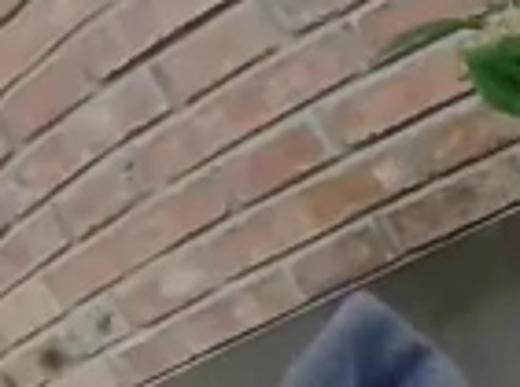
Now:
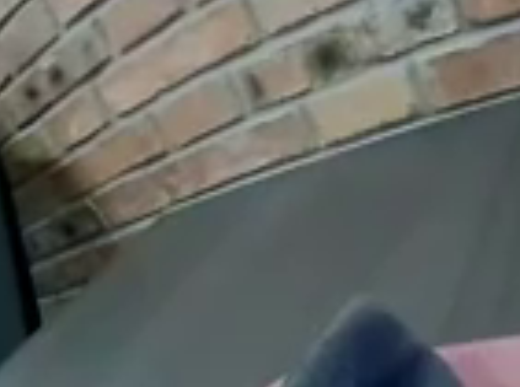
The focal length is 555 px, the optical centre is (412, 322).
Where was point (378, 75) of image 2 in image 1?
[89, 367]
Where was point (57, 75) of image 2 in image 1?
out of view
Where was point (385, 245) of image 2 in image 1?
out of view
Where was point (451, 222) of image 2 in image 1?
out of view
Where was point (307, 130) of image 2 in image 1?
out of view
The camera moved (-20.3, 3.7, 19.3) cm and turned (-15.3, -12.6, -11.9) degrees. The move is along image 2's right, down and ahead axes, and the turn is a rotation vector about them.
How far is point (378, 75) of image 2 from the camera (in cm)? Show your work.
In image 1: (89, 367)
Lens distortion: too large to triangulate
Depth ≈ 47.5 cm
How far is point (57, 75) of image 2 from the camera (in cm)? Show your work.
In image 1: out of view, so can't triangulate
Depth ≈ 56.5 cm
